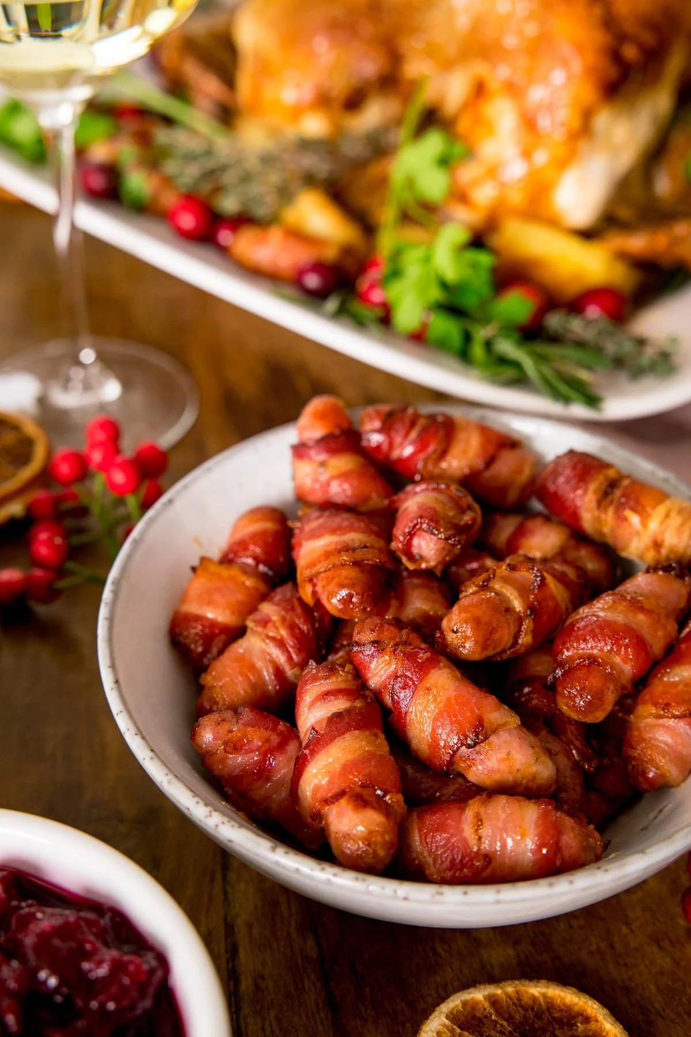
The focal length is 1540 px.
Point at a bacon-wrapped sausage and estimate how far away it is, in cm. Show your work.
Pixel: (347, 768)
Endpoints: (322, 663), (370, 870)
Span in pixels = √((370 - 322)² + (870 - 663)²) = 212 px
True span ≈ 4.9 cm
Depth = focal length · true span / span in pixels = 1540 · 4.9 / 212 = 35.6 cm
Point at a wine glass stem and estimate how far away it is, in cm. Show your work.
Pixel: (71, 272)
Endpoints: (58, 102), (85, 404)
Span in pixels = √((85 - 58)² + (404 - 102)²) = 303 px
True span ≈ 10.9 cm
Depth = focal length · true span / span in pixels = 1540 · 10.9 / 303 = 55.4 cm
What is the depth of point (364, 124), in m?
0.639
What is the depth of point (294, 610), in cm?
39.4
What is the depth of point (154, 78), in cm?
71.8
